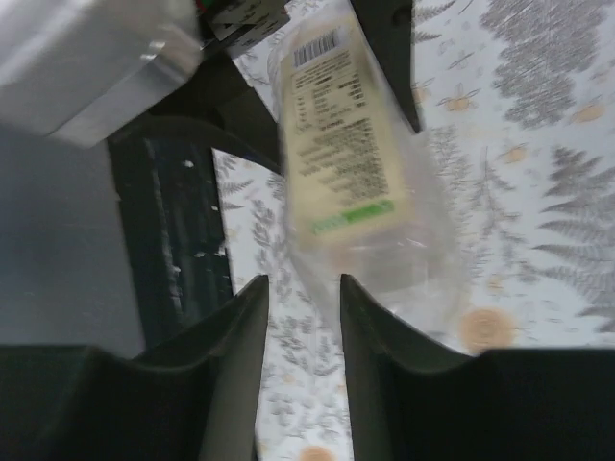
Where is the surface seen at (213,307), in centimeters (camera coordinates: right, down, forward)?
(-9.9, 7.7, 39.6)

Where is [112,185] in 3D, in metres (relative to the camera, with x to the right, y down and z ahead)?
(-0.209, -0.052, 0.401)

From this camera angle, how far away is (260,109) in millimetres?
222

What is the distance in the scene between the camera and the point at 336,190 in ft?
0.58

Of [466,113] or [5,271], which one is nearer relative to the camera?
[466,113]

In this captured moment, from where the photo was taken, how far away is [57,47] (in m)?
0.07

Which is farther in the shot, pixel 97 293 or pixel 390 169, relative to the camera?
pixel 97 293

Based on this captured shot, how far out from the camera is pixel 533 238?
318 millimetres

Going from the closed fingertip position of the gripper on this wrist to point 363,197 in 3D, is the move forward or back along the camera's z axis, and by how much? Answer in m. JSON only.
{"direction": "forward", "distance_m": 0.023}

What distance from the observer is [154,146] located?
38.7cm

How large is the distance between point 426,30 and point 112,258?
0.39 meters

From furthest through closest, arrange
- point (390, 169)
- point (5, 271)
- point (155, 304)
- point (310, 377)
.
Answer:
point (5, 271)
point (155, 304)
point (310, 377)
point (390, 169)

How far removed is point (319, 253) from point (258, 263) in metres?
0.21

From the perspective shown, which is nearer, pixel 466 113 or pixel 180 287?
pixel 466 113

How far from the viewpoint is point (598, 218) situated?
1.004 feet

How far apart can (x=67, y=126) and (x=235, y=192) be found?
11.28 inches

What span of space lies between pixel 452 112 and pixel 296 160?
0.19 m

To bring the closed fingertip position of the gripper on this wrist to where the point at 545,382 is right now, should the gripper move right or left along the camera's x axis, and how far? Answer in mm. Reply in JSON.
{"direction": "right", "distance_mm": 22}

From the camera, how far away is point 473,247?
0.33 metres

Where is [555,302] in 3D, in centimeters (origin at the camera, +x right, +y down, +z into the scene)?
(21.3, 5.8, 32.1)

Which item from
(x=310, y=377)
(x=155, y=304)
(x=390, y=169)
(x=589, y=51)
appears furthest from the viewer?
(x=155, y=304)

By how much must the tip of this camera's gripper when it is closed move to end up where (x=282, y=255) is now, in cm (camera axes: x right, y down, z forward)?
(-2.3, 0.2, 22.0)

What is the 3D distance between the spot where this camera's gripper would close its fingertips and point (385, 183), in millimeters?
60

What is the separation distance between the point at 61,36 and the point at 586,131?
35.9 cm

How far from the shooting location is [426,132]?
0.33 metres

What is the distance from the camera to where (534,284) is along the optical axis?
323mm

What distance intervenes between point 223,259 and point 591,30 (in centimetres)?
37.0
